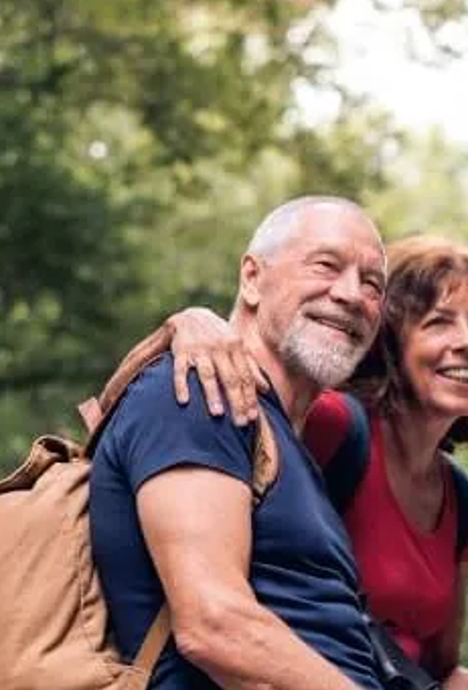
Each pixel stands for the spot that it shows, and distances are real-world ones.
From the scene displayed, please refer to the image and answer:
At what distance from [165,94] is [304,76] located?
4.50ft

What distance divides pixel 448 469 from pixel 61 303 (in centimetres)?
789

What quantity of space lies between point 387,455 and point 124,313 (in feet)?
26.1

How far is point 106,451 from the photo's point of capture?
10.3 feet

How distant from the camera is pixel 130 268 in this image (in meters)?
11.9

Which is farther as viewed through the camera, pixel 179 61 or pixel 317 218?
pixel 179 61

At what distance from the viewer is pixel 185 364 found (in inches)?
123

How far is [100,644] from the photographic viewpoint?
9.88 feet

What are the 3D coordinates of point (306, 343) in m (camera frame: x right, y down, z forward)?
(0.15, 0.00, 3.50)

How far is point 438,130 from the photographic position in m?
22.1

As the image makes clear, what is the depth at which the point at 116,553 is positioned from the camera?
10.0 feet

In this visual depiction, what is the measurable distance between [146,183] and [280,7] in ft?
10.8

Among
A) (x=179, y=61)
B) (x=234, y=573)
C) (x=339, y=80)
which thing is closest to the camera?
(x=234, y=573)

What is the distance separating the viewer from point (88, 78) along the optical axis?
12.2 metres

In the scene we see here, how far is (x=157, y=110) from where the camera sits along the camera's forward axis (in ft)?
38.9

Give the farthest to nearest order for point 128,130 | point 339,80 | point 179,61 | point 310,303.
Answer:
1. point 128,130
2. point 339,80
3. point 179,61
4. point 310,303

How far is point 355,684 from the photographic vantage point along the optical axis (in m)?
3.02

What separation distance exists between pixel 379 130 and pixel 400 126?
1.60ft

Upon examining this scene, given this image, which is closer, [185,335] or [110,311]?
[185,335]

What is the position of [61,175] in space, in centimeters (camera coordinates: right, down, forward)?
(-115, -113, 1167)

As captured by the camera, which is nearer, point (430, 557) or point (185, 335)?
point (185, 335)

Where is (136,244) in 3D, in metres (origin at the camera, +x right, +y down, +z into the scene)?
(-0.69, -0.71, 12.34)

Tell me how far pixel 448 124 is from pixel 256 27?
1044 centimetres
